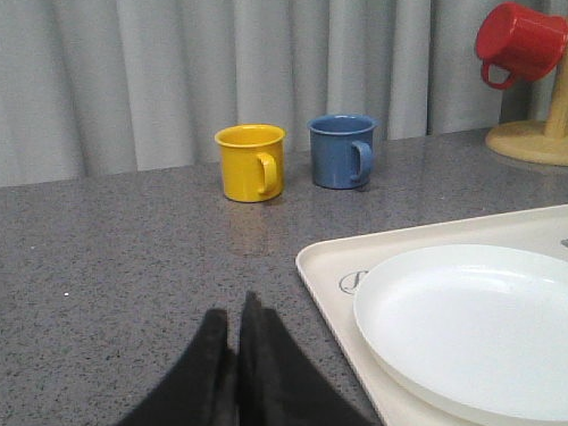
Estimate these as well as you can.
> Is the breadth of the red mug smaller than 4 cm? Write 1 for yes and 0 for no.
0
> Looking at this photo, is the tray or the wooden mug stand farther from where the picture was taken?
wooden mug stand
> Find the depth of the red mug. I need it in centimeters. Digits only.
61.3
